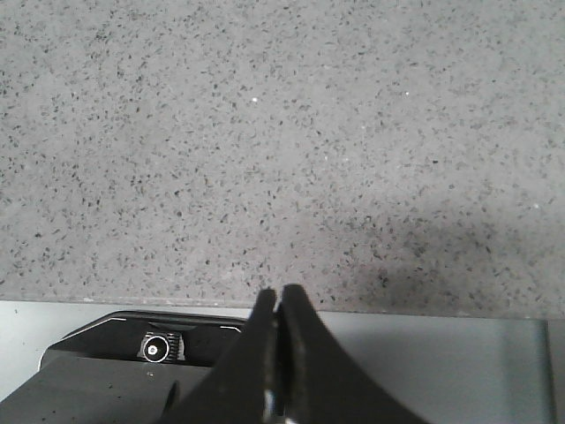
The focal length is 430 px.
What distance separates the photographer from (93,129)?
23.2 centimetres

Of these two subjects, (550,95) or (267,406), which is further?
(550,95)

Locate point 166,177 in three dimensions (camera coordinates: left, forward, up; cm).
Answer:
(5.8, 22.4, 1.2)

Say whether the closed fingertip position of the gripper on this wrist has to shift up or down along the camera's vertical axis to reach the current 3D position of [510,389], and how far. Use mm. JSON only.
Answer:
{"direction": "down", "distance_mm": 52}

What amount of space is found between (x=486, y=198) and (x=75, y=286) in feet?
0.674

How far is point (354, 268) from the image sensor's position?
0.209m

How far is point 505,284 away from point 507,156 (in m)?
0.064

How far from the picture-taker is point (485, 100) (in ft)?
0.745

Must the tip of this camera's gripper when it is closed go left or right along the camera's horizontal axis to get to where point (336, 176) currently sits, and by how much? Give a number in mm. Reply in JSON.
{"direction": "right", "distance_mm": 26}

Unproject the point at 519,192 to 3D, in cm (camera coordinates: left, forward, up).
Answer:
(-11.8, 21.5, 0.5)

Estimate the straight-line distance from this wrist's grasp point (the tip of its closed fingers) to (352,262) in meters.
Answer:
0.099

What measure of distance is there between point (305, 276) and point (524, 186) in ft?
0.382

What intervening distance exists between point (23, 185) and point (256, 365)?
200 millimetres

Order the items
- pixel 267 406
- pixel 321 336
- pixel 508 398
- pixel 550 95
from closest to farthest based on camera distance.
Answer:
pixel 267 406 < pixel 321 336 < pixel 508 398 < pixel 550 95

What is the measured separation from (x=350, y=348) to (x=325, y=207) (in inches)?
2.67

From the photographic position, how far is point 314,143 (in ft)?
0.740

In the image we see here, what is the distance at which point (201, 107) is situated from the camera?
233 mm

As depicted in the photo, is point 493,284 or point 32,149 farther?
point 32,149

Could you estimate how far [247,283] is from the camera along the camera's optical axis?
0.689 feet

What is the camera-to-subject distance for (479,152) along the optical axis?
221mm

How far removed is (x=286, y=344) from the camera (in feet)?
0.300

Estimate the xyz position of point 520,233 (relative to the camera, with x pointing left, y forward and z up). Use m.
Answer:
(-0.115, 0.210, -0.015)

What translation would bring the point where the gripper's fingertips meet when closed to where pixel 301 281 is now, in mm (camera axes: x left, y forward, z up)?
(-8, 93, -6)

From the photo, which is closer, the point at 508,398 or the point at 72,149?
the point at 508,398

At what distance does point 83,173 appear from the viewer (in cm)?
22.7

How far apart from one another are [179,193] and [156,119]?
4.4 cm

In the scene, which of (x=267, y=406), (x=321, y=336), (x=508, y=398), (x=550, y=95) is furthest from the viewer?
(x=550, y=95)
